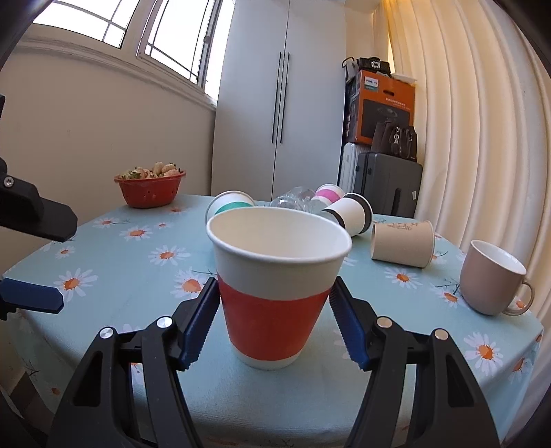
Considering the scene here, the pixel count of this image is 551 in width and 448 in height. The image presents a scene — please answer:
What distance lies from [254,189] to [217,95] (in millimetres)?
855

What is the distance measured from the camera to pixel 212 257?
255 mm

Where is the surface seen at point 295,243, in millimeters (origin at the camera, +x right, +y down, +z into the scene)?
(15, 9, 136)

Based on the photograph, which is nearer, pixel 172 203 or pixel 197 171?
pixel 172 203

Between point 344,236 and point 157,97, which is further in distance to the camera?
point 157,97

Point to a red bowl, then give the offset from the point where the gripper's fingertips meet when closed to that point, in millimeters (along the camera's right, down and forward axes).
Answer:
(150, 188), offset (-262, -124, 262)

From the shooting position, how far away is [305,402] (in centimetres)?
9.4

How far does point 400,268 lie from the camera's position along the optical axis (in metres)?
0.260

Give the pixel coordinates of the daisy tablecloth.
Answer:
(138, 255)

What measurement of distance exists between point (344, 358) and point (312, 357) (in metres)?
0.025

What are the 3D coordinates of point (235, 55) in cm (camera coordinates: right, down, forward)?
(-30.7, -142.8, 128.7)

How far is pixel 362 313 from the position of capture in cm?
8.3

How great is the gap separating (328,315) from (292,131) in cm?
156.3

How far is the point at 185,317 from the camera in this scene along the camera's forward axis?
0.081 meters

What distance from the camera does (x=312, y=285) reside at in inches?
3.46

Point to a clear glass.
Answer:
[296,200]

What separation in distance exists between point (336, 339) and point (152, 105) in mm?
1107

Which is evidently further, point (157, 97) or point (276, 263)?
point (157, 97)

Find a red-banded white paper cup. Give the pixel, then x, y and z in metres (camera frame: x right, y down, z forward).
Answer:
(277,286), at (0.002, 0.023, 0.085)

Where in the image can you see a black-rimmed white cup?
(353, 214)

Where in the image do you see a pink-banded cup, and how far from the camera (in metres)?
(327, 193), 0.413 metres

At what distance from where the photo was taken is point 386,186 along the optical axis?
1084mm

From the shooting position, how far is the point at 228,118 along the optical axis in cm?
148.6
